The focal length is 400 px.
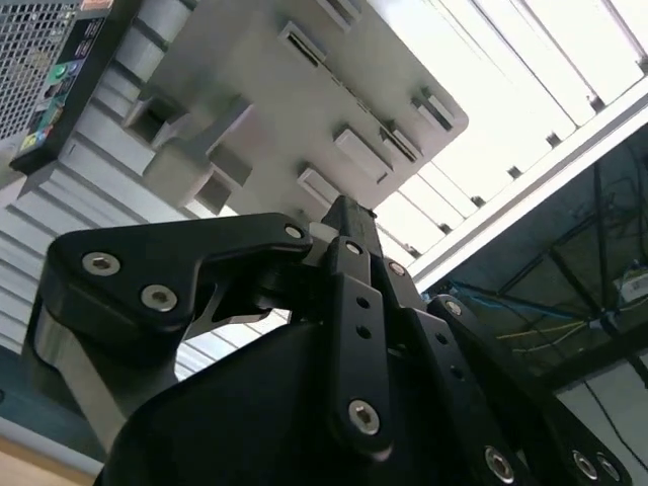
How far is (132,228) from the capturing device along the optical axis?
87 mm

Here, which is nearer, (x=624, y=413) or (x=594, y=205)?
(x=594, y=205)

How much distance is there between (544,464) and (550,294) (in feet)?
5.018

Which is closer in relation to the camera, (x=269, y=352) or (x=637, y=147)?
(x=269, y=352)

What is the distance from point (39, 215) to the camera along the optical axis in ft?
1.327

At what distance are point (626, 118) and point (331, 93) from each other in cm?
24.5

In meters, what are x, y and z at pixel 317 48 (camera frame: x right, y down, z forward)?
(-0.004, -0.139, 0.288)

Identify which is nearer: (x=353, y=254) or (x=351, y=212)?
(x=353, y=254)

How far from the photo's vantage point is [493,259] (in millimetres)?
1350

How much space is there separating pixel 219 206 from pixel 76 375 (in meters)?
0.283

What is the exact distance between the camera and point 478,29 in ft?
0.986

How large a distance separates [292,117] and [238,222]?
0.246 metres

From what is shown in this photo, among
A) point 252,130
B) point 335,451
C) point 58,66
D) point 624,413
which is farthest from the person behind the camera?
point 624,413

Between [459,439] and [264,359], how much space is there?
0.038 metres

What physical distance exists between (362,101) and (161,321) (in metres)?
0.290

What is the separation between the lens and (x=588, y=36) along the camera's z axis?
0.299 meters

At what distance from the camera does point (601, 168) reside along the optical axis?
1.165 m

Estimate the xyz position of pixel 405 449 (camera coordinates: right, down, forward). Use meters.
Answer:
(0.015, 0.037, 0.070)

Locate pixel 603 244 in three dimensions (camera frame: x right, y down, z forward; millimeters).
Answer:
(831, 13, 1171)

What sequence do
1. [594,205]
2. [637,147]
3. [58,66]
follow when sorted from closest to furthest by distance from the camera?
[58,66] → [637,147] → [594,205]

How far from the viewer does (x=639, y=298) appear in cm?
139.7

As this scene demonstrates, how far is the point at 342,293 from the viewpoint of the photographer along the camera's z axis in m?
0.094

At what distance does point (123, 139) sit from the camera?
0.358 metres
